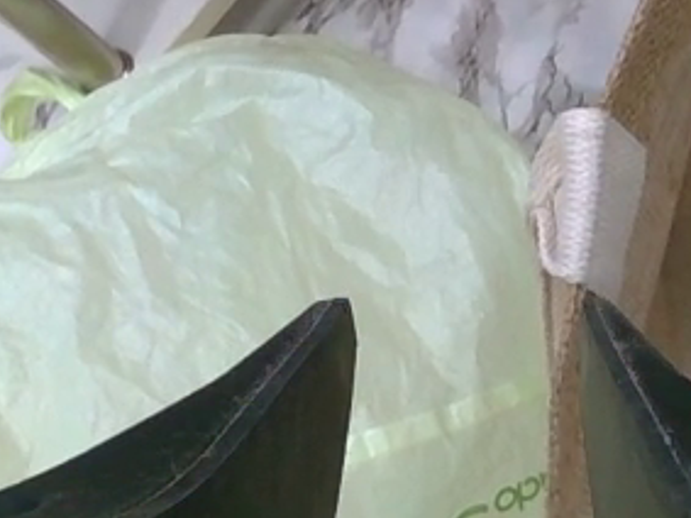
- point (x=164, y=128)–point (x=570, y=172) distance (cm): 21.1
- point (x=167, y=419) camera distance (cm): 10.1
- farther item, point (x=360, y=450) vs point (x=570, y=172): point (x=360, y=450)
